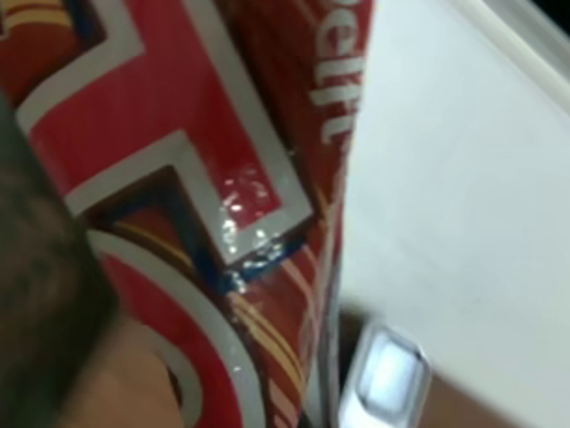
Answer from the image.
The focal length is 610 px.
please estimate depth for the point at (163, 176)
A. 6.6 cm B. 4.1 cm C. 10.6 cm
A
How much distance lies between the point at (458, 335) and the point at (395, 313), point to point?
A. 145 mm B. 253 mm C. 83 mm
C
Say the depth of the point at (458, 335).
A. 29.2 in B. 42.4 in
A
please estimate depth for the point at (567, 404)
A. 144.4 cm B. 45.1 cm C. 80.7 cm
C
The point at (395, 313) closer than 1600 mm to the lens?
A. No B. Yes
B
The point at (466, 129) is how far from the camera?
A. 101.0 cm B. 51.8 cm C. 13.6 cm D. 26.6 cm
B
